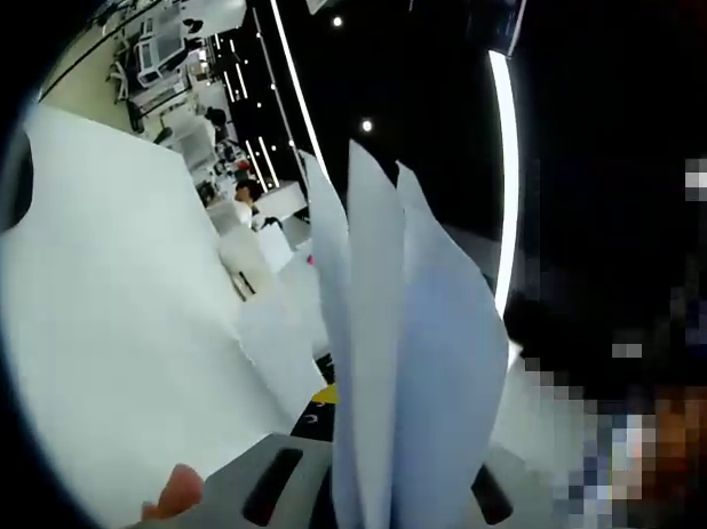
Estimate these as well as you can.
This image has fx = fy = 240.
Operator: Which of the surface at (222,389) and the surface at (495,264) is the camera farther from? Reply in plain English.
Robot: The surface at (495,264), by depth.
Operator: Tell me the distance from the viewpoint to the surface at (283,103). In meters, please. Reply in plain English.
Robot: Roughly 4.22 m.
Operator: From the camera's point of view, which is nearer: the surface at (225,421) or the surface at (529,174)? Reply in plain English.
Robot: The surface at (225,421) is nearer.
